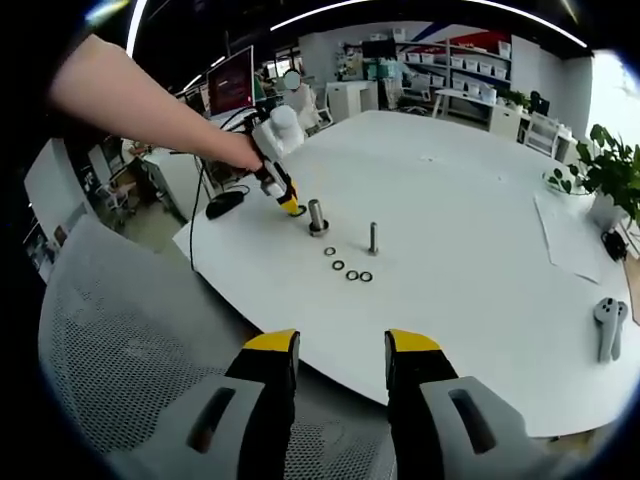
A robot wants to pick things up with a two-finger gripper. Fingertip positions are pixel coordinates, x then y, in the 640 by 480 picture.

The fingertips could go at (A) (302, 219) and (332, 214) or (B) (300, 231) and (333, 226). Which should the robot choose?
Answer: A

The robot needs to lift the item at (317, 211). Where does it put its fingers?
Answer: [[302, 219], [331, 213]]

